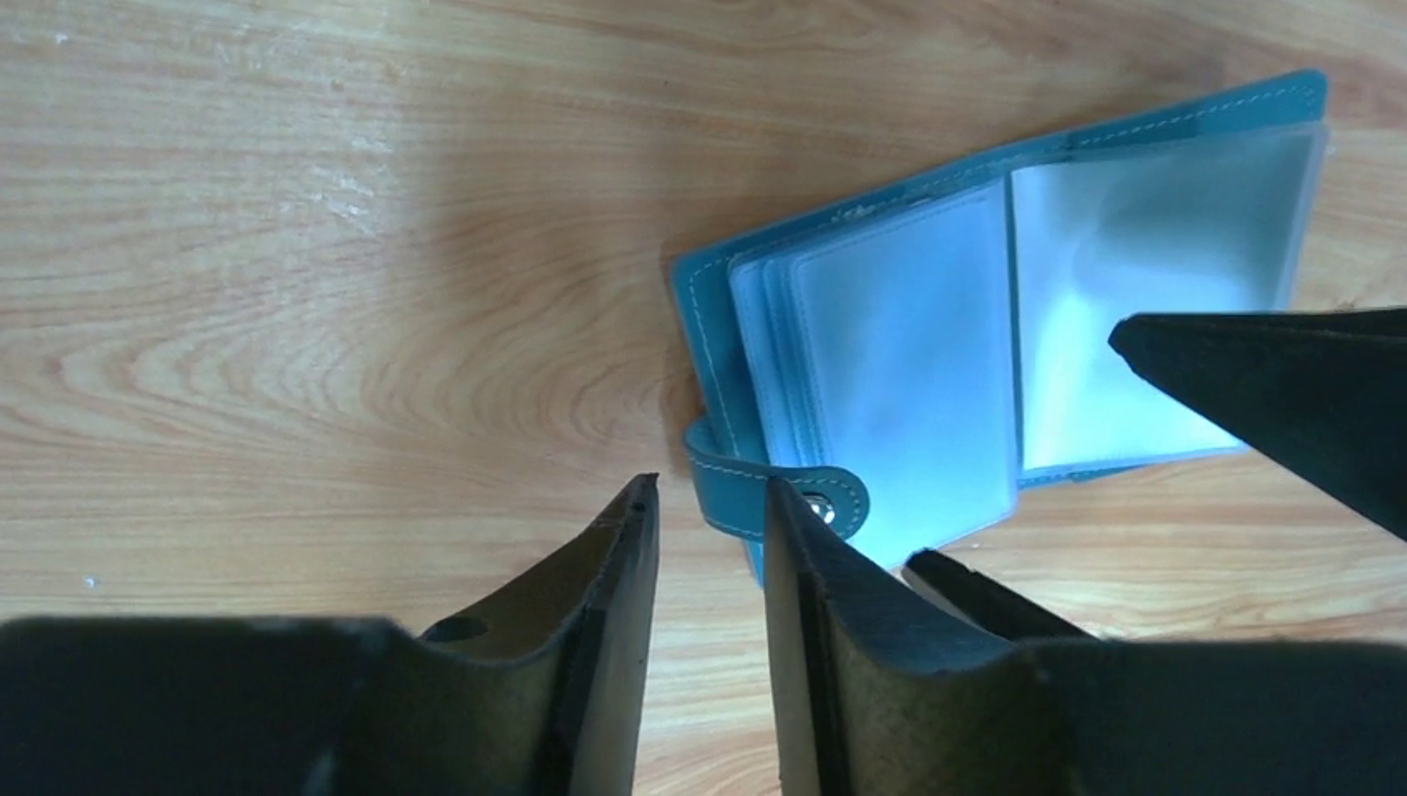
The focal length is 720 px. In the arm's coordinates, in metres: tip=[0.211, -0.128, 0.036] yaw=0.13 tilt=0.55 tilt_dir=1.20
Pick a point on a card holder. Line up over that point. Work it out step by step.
Card holder: at (901, 319)
Where the gripper would land: (681, 439)
Offset right in the picture: about 0.050 m
Offset up in the picture: about 0.029 m
Picture right, in the arm's axes = (cos(yaw), sin(yaw)) = (cos(0.13), sin(0.13)) = (0.992, 0.130)
Picture up, in the arm's axes = (-sin(yaw), cos(yaw)) = (-0.130, 0.992)
Move = offset right * picture right + offset up * picture up = 0.050 * (0.992, 0.130) + 0.029 * (-0.130, 0.992) = (0.046, 0.035) m
Target = tip + move = (0.211, -0.128) + (0.046, 0.035) = (0.257, -0.093) m
Distance to move = sqrt(0.046^2 + 0.035^2) = 0.058 m
Already lined up (within 0.02 m)? 0.058 >= 0.02, so no
